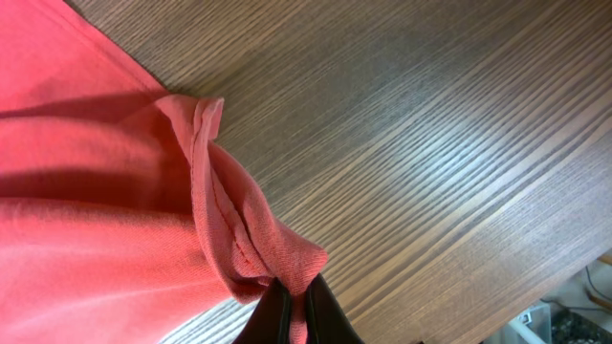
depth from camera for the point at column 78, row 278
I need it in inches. 9.2 in.
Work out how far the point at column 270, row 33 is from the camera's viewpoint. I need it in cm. 23.0 cm.
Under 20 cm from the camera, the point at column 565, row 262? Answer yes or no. No.
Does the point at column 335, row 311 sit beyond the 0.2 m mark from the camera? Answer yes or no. No.
